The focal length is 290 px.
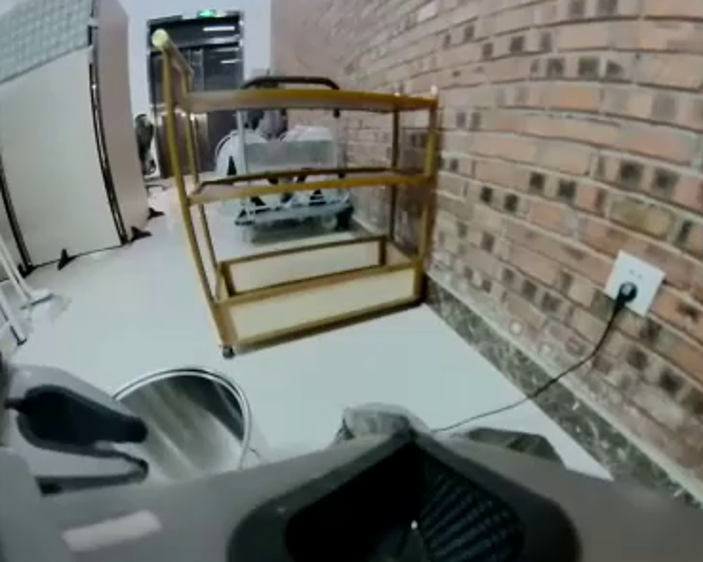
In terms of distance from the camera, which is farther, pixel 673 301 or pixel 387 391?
pixel 387 391

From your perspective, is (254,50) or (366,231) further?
(254,50)

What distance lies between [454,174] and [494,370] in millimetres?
582

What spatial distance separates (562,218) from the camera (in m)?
0.47

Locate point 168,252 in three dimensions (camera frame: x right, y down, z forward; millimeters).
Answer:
(-1118, -178, 1673)

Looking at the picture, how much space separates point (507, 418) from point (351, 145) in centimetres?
148.2

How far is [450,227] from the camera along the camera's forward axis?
83.9 cm

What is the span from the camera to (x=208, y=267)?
1433 millimetres

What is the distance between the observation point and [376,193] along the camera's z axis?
1330 millimetres

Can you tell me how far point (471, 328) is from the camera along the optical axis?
0.80 m

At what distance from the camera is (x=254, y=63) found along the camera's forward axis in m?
4.19

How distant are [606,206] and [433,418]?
579mm

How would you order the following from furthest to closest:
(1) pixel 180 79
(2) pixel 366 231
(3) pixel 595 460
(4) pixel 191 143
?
(2) pixel 366 231 > (4) pixel 191 143 > (1) pixel 180 79 > (3) pixel 595 460

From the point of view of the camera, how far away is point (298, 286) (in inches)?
32.28

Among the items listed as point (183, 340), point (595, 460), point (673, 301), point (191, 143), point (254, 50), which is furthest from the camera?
point (254, 50)

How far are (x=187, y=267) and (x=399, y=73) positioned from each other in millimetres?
1330

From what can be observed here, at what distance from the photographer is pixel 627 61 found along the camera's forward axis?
10.59 inches

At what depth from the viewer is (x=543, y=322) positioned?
1.828 feet

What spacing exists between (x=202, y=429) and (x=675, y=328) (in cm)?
77.5

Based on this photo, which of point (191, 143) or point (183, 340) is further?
point (183, 340)

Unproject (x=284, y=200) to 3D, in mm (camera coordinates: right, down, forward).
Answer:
(-377, -443, 1600)

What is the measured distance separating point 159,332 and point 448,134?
1167 mm

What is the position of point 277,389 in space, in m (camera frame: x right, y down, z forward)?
(-0.199, 0.278, 0.724)
